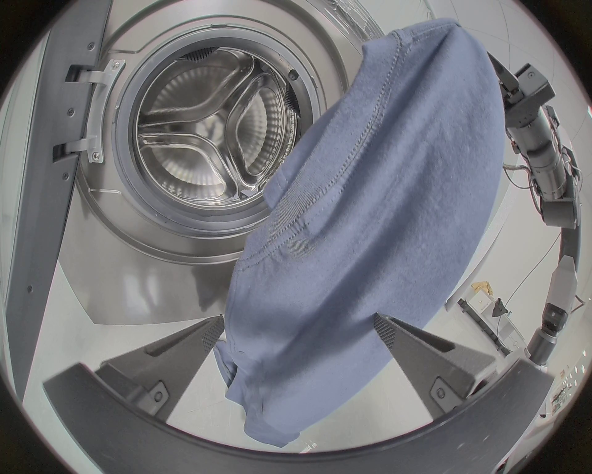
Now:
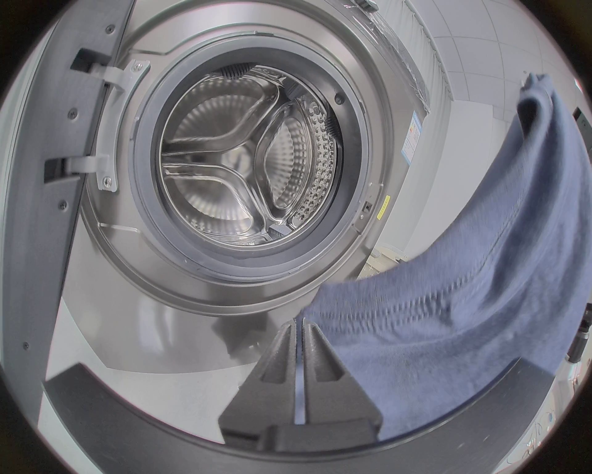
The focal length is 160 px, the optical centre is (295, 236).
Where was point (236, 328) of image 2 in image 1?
[203, 278]
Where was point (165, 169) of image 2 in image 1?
[143, 140]
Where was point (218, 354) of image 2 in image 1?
[190, 304]
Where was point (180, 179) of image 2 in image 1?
[158, 147]
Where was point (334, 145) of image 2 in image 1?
[295, 116]
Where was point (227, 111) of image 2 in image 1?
[204, 80]
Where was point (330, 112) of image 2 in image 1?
[289, 86]
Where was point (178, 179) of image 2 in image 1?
[156, 147]
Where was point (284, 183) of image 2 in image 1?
[257, 150]
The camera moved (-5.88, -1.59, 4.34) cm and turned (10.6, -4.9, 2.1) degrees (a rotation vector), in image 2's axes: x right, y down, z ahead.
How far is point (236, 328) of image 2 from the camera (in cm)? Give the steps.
In image 1: (203, 278)
Lens distortion: too large to triangulate
Depth by eye ≈ 26.1 cm
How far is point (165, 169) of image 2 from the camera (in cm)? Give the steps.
In image 1: (143, 140)
Lens distortion: too large to triangulate
Depth by eye ≈ 32.9 cm
